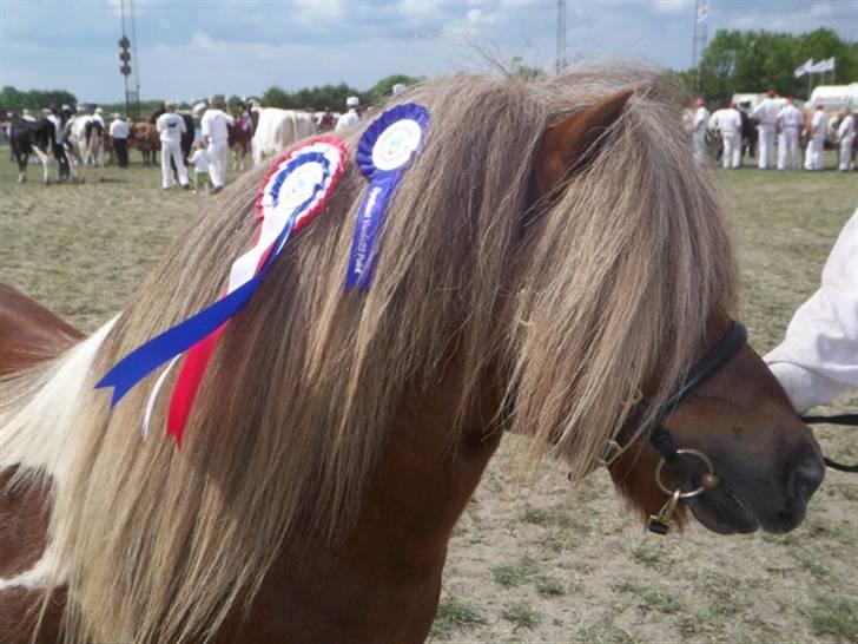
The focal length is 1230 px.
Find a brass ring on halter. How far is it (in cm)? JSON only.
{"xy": [706, 475], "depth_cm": 123.2}
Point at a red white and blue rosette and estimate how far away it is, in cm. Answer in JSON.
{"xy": [272, 231], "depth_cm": 124.6}
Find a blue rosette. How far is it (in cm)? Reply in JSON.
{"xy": [383, 181], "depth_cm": 124.0}
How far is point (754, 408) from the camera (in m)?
1.233
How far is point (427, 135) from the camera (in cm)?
124.3
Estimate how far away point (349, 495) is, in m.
1.249
